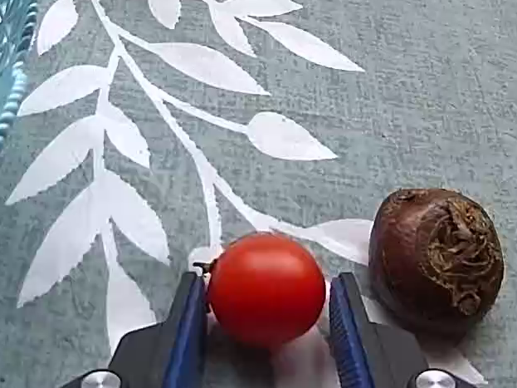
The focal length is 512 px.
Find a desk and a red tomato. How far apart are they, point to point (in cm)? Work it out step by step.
Desk: pixel (434, 50), depth ≈ 20.9 cm
Red tomato: pixel (266, 288), depth ≈ 10.5 cm
Offset across the image ≈ 10.4 cm
Depth offset = 20.9 − 10.5 = 10.4 cm
Straight-line distance = √(offset across the image² + depth offset²) = √(10.4² + 10.4²) = 14.7 cm
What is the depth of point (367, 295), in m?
0.134
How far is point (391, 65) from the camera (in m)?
0.198
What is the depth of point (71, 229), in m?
0.131
